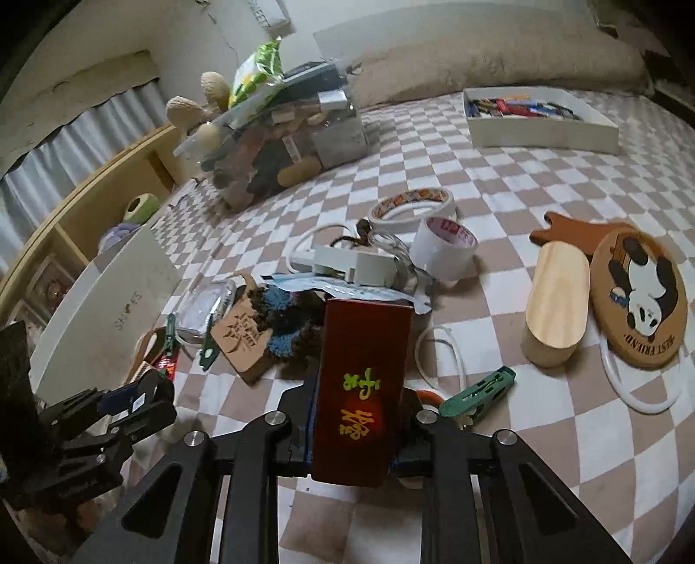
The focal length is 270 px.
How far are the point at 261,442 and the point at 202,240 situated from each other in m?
0.507

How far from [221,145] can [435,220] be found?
0.442 m

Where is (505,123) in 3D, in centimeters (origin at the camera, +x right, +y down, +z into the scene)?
(22.8, -25.7, 28.1)

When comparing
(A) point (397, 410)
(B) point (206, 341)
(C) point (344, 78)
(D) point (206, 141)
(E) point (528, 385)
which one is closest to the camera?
(A) point (397, 410)

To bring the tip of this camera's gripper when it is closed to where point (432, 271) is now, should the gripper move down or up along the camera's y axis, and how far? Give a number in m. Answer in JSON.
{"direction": "up", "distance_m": 0.055}

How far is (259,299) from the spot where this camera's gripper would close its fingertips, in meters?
0.088

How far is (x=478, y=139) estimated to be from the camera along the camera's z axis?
32.4cm

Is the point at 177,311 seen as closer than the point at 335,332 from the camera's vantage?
No

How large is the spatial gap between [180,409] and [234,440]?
18.8 centimetres

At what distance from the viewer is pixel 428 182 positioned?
302mm

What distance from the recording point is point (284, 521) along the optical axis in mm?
111

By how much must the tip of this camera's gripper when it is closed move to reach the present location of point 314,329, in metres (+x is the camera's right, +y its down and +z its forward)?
(-0.022, -0.019, 0.025)

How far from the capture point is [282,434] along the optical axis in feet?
0.244

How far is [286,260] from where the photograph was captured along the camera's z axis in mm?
292

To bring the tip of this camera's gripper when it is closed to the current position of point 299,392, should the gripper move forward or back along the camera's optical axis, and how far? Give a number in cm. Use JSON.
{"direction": "back", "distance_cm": 3.6}

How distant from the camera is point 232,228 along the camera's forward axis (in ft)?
1.458

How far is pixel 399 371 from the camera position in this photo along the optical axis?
71mm

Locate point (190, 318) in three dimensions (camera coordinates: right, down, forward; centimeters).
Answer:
(-18.1, 2.2, 26.8)

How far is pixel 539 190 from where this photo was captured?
0.725 ft

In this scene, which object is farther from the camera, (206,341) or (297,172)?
(297,172)

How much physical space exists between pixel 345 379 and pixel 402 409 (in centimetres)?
2.9

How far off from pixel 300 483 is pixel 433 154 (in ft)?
1.406

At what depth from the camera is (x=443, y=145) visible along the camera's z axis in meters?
0.366

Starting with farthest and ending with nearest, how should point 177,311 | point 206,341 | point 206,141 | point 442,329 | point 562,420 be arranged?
point 206,141, point 177,311, point 206,341, point 442,329, point 562,420

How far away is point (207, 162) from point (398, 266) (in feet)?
1.562

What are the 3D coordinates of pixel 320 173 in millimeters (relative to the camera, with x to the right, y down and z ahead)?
(-58, -244, 480)
